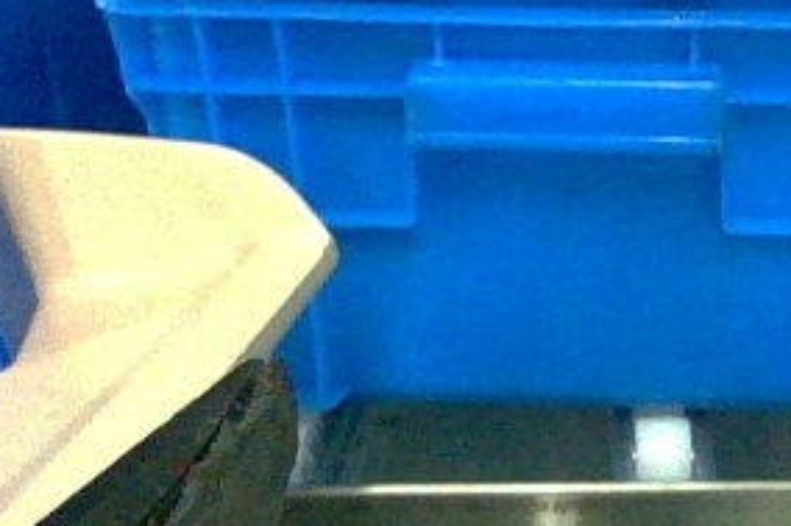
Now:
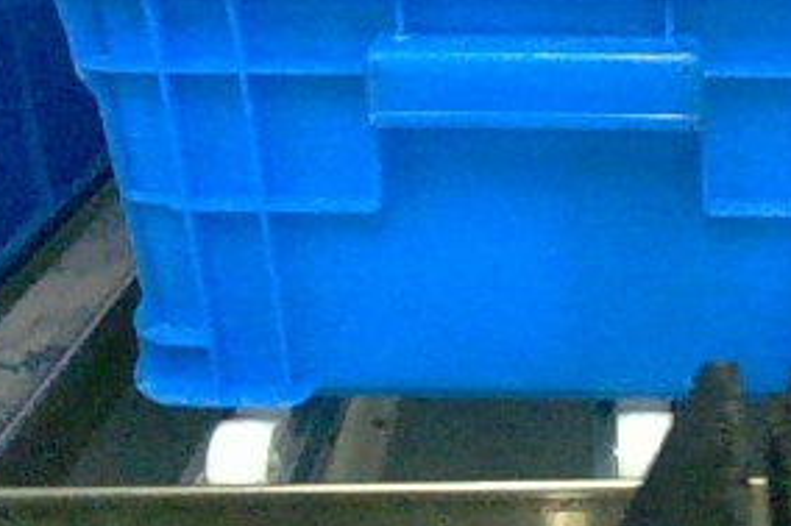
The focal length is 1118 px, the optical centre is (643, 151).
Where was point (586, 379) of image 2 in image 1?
[608, 387]
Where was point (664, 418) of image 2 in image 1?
[681, 424]
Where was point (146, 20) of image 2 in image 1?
[195, 44]
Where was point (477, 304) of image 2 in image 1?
[504, 315]
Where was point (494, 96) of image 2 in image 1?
[528, 120]
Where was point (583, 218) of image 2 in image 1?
[607, 234]
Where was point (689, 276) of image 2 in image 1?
[707, 290]
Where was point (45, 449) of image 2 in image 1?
hidden
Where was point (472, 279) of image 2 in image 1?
[499, 291]
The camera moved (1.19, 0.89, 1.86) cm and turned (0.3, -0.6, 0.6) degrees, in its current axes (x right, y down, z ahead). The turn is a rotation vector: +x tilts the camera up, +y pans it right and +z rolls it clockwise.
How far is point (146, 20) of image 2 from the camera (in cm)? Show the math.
Same point in image 1: (195, 44)
Lens distortion: small
Corrected for the turn = (195, 44) rotated by (-0.3, 0.6, -0.6) degrees = (208, 55)
Disparity in x = 208 − 146 = 62 px
Pixels from centre = 208 − 643 = -435 px
Depth = (focal length × move right − pixels from centre × move ahead) ÷ disparity = (1118 × 1.19 − (-435) × 1.86) ÷ 62 = (1330.42 − (-809.1)) ÷ 62 = 2139.52 ÷ 62 = 34.5 cm
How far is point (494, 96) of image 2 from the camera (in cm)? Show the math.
Same point in image 1: (528, 120)
Lens distortion: small
Corrected for the turn = (528, 120) rotated by (-0.3, 0.6, -0.6) degrees = (540, 127)
Disparity in x = 540 − 494 = 46 px
Pixels from centre = 540 − 643 = -103 px
Depth = (focal length × move right − pixels from centre × move ahead) ÷ disparity = (1118 × 1.19 − (-103) × 1.86) ÷ 46 = (1330.42 − (-191.58)) ÷ 46 = 1522 ÷ 46 = 33.1 cm
